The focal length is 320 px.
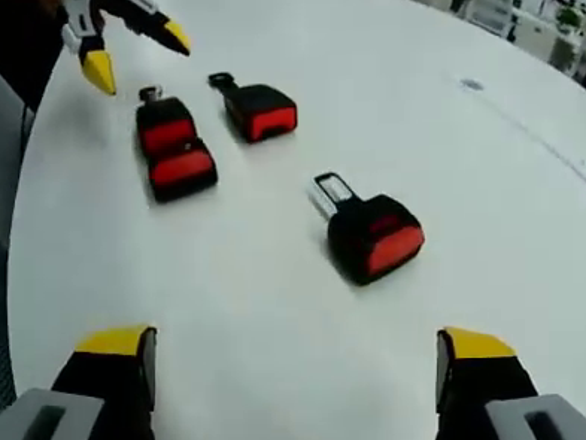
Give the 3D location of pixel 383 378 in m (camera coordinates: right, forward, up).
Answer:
(0.051, 0.159, -0.091)

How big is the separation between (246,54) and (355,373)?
1.455 ft

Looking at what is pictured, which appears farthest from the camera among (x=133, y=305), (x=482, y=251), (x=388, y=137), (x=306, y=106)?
(x=306, y=106)

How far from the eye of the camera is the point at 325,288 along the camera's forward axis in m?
0.20

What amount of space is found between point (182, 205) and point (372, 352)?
0.552ft

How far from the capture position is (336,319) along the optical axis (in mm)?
182

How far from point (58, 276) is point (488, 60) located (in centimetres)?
81.0

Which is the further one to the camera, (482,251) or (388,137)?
(388,137)

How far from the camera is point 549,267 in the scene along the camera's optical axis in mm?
205

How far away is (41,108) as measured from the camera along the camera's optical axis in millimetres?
322

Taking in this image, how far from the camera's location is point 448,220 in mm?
236

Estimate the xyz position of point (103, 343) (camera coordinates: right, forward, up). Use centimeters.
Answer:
(-6.0, 8.4, -4.3)

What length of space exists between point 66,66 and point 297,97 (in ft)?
1.46

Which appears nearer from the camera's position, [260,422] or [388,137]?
[260,422]

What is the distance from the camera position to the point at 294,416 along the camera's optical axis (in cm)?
14.4

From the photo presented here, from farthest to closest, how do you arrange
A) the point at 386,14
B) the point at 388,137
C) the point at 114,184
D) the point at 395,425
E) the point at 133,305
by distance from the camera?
1. the point at 386,14
2. the point at 388,137
3. the point at 114,184
4. the point at 133,305
5. the point at 395,425

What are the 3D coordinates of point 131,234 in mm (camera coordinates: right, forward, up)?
(-116, 209, -14)

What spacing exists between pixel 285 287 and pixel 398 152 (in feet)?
0.58

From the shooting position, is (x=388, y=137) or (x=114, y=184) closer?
(x=114, y=184)

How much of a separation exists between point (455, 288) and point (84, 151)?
351 millimetres

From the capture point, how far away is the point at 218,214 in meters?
0.23

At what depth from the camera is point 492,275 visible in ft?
0.67

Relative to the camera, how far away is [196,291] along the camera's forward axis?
187 mm
